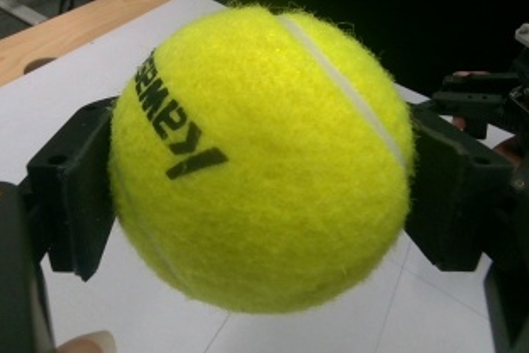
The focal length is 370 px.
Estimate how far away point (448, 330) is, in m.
0.260
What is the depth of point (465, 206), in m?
0.076
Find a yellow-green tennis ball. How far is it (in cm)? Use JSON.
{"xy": [261, 160], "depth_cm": 5.0}
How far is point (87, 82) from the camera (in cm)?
38.3
